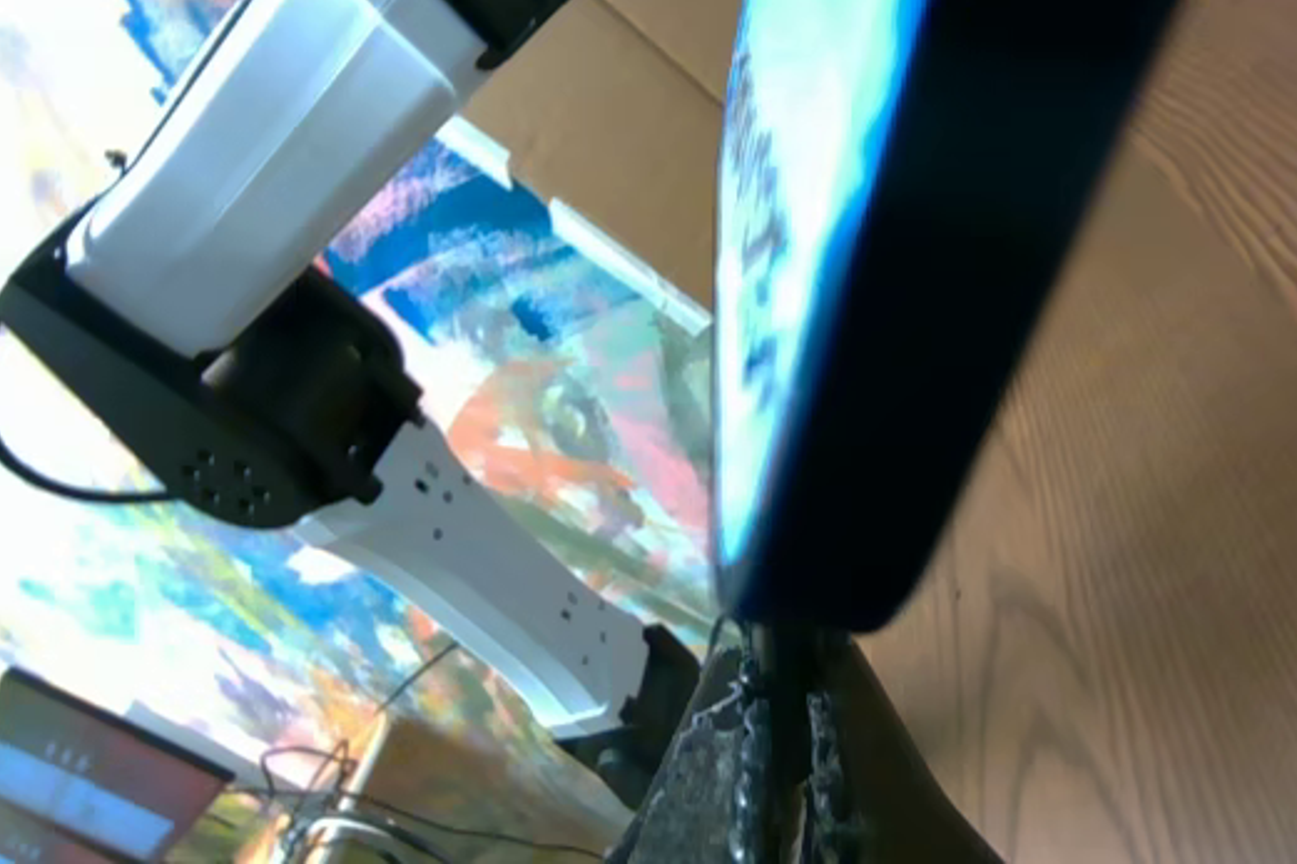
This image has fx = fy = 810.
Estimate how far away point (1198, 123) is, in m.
0.617
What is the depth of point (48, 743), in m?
1.282
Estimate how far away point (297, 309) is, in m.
0.346
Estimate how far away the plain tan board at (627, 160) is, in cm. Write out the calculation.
Real size ≈ 19.2 cm
Opposite edges: (580, 213), (696, 86)
Apparent size = √((696 - 580)² + (213 - 86)²) = 172 px
Depth = focal length × real size / apparent size = 810 × 19.2 / 172 = 90.4 cm
